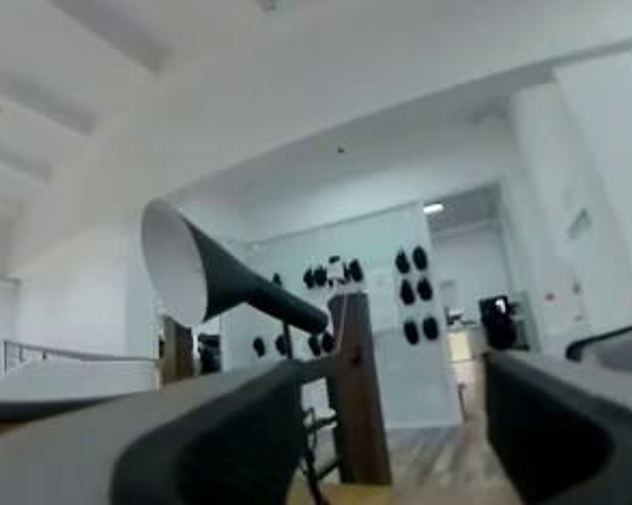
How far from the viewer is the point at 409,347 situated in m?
3.421

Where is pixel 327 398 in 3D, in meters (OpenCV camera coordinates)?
(0.034, 0.608, 1.329)

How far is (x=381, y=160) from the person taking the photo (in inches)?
149.36

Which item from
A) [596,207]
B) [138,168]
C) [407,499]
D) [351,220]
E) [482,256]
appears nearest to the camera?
[407,499]

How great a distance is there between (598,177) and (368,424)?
5.164ft

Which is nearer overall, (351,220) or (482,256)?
(351,220)

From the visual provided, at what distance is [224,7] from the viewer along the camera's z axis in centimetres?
242.9

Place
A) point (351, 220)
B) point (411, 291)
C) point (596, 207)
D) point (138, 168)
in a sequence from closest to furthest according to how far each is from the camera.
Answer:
point (596, 207) < point (138, 168) < point (411, 291) < point (351, 220)

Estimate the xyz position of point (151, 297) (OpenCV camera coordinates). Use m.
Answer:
(-1.728, 0.499, 3.393)

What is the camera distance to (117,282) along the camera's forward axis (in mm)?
3241

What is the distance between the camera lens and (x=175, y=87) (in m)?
2.967

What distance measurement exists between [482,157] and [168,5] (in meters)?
3.552

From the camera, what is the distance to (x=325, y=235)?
409.9cm

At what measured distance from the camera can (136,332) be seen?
124.76 inches

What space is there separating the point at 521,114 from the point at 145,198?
3465 millimetres

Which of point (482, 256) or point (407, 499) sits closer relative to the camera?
point (407, 499)

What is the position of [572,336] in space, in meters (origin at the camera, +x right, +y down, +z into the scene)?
(1.808, 0.686, 1.901)

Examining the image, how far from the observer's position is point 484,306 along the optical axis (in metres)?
5.335

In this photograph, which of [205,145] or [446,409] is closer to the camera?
[205,145]

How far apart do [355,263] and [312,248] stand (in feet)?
2.105

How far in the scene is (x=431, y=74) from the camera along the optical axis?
1467 mm

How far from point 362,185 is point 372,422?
9.538ft

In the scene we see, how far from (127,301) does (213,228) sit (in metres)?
1.459
